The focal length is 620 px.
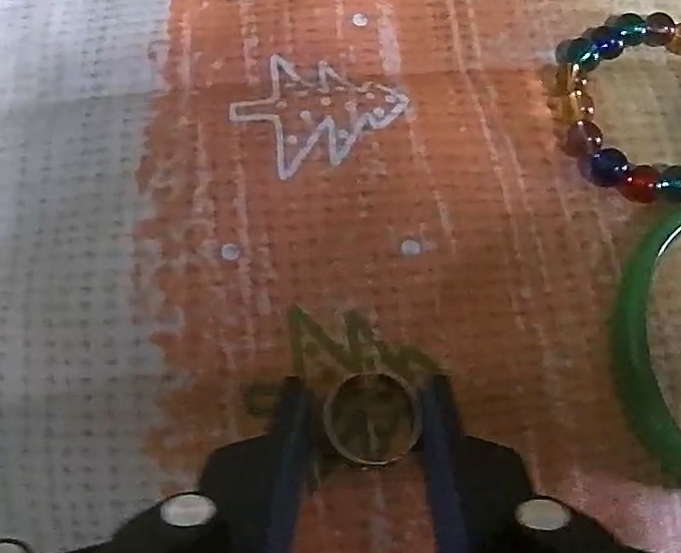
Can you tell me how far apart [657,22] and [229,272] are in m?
0.135

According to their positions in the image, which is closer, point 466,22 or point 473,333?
point 473,333

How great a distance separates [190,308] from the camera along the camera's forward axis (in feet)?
0.415

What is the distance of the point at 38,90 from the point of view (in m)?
0.143

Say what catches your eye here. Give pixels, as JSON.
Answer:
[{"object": "small metal ring", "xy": [371, 417]}, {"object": "multicoloured bead bracelet", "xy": [662, 121]}]

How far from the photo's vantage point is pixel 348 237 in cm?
13.3

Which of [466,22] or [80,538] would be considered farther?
[466,22]

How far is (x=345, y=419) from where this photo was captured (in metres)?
0.121

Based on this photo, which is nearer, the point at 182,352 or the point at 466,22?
the point at 182,352

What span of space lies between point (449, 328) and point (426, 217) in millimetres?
25

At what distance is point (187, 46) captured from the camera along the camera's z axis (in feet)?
0.488

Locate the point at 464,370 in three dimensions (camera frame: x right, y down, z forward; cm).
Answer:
(2.6, 2.0, 12.6)

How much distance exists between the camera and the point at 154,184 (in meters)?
0.136

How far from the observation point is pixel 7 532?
0.109 meters

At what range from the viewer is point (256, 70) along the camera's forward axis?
0.147 metres

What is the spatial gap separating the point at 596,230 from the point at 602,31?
0.195 ft

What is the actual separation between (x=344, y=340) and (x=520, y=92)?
0.077 meters

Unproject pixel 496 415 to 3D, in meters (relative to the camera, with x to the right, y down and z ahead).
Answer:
(0.032, 0.029, 0.122)
